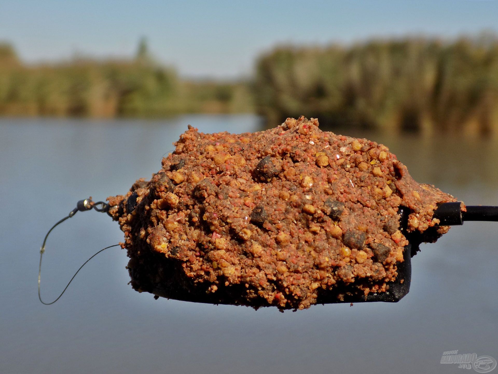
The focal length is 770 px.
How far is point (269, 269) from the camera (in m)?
0.129
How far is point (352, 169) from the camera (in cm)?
13.6
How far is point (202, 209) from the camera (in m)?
0.132
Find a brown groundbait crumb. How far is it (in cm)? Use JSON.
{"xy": [273, 216], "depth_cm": 13.0}
